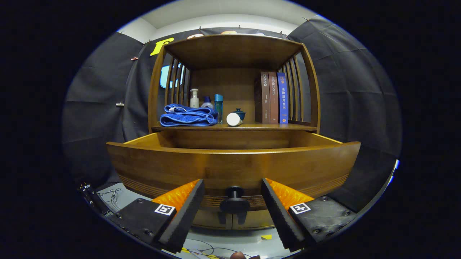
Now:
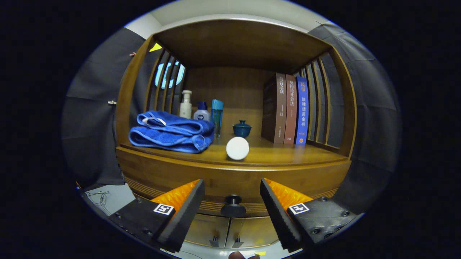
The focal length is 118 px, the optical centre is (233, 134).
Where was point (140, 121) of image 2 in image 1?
[167, 110]
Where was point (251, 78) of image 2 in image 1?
[243, 76]
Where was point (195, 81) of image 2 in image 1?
[199, 80]
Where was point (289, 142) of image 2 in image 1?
[274, 122]
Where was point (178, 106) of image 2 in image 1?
[188, 101]
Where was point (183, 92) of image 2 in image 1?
[192, 90]
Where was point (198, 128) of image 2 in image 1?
[208, 111]
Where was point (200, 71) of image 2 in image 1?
[202, 73]
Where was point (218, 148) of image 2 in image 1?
[221, 124]
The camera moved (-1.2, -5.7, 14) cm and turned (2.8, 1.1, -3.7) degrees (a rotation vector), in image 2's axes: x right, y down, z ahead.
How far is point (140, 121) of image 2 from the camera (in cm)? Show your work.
Match in image 1: (167, 110)
Lens distortion: too large to triangulate
Depth ≈ 20.5 cm
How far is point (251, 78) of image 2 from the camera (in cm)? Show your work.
Match in image 1: (243, 76)
Lens distortion: too large to triangulate
Depth ≈ 49.4 cm
